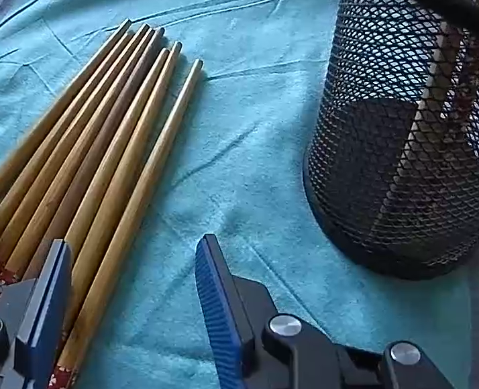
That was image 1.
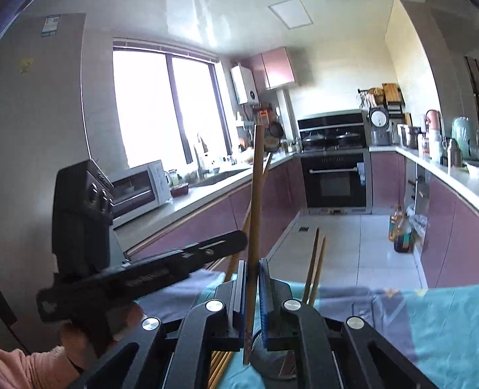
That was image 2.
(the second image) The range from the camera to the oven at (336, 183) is 225.4 cm.
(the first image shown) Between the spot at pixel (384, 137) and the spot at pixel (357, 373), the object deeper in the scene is the spot at pixel (384, 137).
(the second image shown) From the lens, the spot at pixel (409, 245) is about 126.8 cm away.
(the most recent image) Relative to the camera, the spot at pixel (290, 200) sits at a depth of 232.5 cm.
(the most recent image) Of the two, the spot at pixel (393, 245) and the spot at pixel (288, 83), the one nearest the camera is the spot at pixel (393, 245).
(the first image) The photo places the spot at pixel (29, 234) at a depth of 13.4 cm.
